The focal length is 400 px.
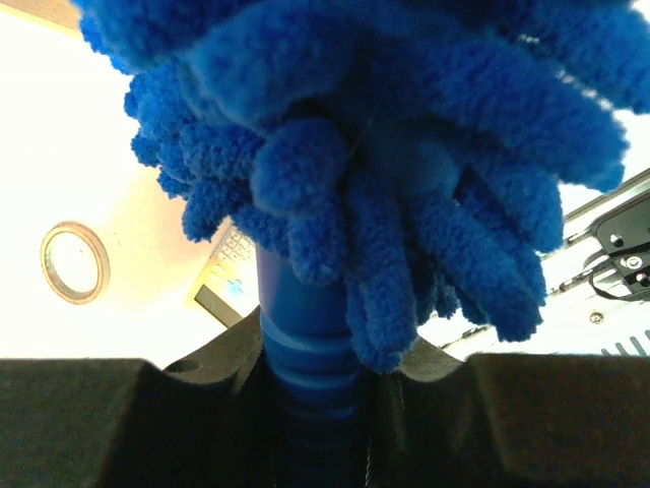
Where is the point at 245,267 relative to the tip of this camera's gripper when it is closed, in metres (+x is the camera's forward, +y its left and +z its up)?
(0.233, 0.075, -0.005)

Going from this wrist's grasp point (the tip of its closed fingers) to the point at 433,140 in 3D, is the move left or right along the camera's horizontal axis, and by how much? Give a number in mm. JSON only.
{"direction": "right", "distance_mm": 18}

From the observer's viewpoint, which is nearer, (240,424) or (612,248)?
(240,424)

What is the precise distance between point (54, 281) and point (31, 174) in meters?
0.13

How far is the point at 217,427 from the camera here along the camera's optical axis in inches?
2.20

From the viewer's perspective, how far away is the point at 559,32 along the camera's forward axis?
52 millimetres

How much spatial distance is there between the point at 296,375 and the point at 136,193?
15.43 inches

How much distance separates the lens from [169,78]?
6.2cm

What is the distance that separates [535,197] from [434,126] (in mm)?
20

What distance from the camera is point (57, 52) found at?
413mm

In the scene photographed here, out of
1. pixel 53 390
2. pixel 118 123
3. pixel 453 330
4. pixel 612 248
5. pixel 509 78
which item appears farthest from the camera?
pixel 118 123

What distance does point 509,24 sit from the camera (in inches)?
2.13

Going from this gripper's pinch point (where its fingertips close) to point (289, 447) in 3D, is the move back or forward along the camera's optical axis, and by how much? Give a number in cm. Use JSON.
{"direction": "back", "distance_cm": 5.5}

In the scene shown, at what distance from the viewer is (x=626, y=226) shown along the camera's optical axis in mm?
288

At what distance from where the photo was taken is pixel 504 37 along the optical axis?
55mm

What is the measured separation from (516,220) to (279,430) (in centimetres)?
7.0

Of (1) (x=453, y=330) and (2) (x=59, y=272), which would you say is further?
(2) (x=59, y=272)

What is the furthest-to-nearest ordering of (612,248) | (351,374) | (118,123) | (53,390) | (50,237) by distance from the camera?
(50,237) → (118,123) → (612,248) → (351,374) → (53,390)

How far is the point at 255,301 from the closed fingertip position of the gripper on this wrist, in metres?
0.25

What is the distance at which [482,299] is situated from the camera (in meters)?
0.07

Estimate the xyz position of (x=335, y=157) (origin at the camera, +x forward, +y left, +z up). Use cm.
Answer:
(5.8, -0.2, 1.3)

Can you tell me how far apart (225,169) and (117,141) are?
1.355 feet

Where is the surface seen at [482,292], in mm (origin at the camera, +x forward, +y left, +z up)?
(64, -26, -8)

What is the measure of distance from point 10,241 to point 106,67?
25.4cm

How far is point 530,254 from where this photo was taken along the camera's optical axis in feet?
0.22

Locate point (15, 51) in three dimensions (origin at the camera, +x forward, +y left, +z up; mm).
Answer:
(429, 335, 208)

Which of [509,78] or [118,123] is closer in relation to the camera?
[509,78]
